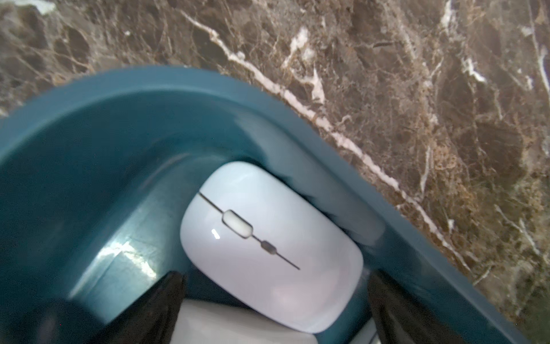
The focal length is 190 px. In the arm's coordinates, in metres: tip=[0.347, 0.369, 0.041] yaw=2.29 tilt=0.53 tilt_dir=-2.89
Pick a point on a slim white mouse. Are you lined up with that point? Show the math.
Slim white mouse: pixel (260, 241)
Spot straight below the gripper: (273, 282)
Offset right in the image ≈ -0.007 m
Offset up in the image ≈ 0.019 m
Image right, in the arm's axes = (cos(yaw), sin(yaw)) = (cos(2.29), sin(2.29)) = (-0.659, 0.752)
Image up, in the arm's axes = (-sin(yaw), cos(yaw)) = (-0.752, -0.659)
Move = offset right * image right + offset up * image up = -0.007 * (-0.659, 0.752) + 0.019 * (-0.752, -0.659) = (-0.010, -0.018) m
Target = tip + move = (0.347, 0.369) + (-0.010, -0.018) = (0.337, 0.351) m
Length of the move = sqrt((-0.010)^2 + (-0.018)^2) = 0.021 m
Lined up (within 0.02 m)? 0.021 >= 0.02, so no
